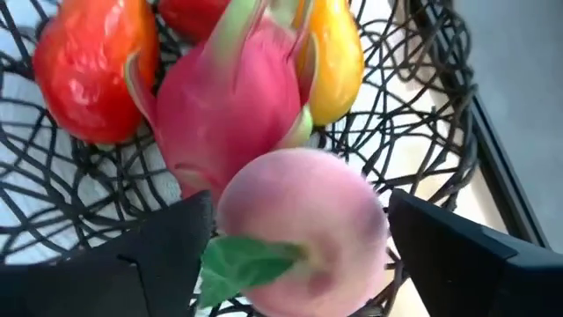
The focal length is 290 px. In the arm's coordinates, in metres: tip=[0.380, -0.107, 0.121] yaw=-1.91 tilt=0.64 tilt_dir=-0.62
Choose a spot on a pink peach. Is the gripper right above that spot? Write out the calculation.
Pink peach: at (299, 231)
Where the gripper would land: (308, 208)
Offset right in the picture: about -0.006 m
Offset up in the picture: about -0.008 m
Picture right, in the arm's axes = (cos(yaw), sin(yaw)) = (cos(-1.91), sin(-1.91)) = (-0.333, -0.943)
Picture up, in the arm's axes = (-sin(yaw), cos(yaw)) = (0.943, -0.333)
Move = offset right * picture right + offset up * picture up = -0.006 * (-0.333, -0.943) + (-0.008) * (0.943, -0.333) = (-0.006, 0.008) m
New position = tip + move = (0.380, -0.107) + (-0.006, 0.008) = (0.374, -0.099) m
Distance to move = sqrt((-0.006)^2 + 0.008^2) = 0.010 m
Lined up (within 0.02 m)? 0.010 < 0.02, so yes
